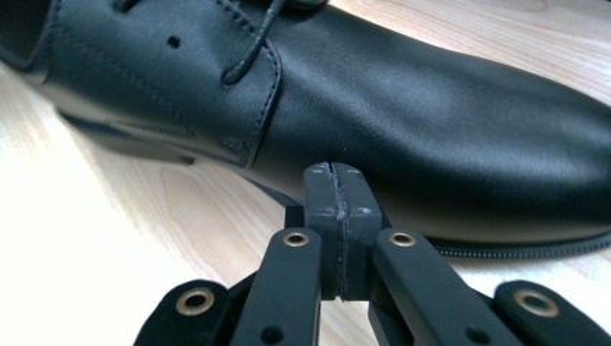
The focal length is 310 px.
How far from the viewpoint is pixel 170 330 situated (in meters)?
0.05

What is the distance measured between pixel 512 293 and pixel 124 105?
0.12 meters

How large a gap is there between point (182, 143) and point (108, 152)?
10.0 centimetres

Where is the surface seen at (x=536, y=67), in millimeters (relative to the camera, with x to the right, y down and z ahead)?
(123, -56, 165)

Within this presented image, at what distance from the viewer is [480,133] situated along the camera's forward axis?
0.313 feet

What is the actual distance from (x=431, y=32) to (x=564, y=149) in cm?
12.3

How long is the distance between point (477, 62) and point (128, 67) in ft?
0.41

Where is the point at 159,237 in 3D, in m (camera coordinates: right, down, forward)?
(-0.078, 0.035, 0.168)

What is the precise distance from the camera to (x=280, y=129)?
0.330 ft

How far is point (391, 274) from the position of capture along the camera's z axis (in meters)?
0.06

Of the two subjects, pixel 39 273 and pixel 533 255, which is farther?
pixel 39 273

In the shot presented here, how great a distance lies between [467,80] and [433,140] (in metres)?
0.03

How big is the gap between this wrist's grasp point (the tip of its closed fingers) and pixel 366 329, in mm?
64

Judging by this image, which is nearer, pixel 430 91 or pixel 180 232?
pixel 430 91

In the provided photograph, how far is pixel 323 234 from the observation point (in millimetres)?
77

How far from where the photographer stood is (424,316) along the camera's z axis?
1.98 inches

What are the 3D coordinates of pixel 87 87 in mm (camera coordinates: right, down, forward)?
(-71, -28, 101)

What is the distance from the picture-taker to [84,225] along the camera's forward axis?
18.1cm

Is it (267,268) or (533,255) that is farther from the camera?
(533,255)

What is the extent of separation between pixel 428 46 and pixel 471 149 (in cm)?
5.3

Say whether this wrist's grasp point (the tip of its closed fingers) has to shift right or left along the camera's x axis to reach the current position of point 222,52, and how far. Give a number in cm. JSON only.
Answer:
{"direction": "left", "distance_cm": 3.4}

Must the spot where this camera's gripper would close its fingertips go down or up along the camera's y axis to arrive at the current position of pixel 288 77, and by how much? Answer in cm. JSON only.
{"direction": "up", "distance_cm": 3.6}

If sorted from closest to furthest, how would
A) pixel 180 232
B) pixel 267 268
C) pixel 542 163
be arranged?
pixel 267 268, pixel 542 163, pixel 180 232

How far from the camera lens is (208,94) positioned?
0.10 m

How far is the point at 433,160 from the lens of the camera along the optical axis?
9.4 cm

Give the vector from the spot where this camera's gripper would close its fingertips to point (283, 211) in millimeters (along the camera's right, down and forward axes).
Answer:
(-20, 13, 47)

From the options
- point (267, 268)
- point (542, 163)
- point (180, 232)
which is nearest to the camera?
point (267, 268)
